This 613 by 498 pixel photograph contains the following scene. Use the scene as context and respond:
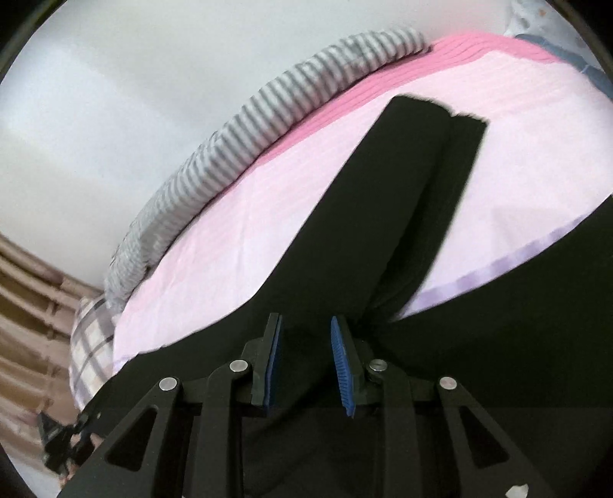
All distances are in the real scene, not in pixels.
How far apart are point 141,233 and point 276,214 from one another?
0.348 meters

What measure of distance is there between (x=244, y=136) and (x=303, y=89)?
117 mm

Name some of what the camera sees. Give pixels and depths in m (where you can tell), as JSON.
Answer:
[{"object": "plaid pillow", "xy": [91, 344]}, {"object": "pants", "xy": [403, 198], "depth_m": 0.134}]

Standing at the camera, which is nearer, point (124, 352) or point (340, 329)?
point (340, 329)

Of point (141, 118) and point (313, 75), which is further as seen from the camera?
point (141, 118)

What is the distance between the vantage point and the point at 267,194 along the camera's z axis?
10.53 inches

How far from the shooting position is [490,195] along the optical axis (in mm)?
109

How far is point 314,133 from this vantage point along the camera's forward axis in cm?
26.3

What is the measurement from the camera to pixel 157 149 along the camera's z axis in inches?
17.07

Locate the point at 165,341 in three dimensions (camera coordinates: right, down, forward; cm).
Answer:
(-21.8, 12.8, 30.7)

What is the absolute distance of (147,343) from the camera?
0.362 meters

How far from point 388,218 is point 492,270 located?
70mm

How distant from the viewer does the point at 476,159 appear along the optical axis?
0.395ft

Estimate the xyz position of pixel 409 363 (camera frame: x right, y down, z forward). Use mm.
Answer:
(52, 51, 100)

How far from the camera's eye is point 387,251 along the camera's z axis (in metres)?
0.128

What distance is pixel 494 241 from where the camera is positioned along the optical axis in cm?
10.0

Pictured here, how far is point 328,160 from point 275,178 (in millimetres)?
78

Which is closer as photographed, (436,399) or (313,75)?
(436,399)
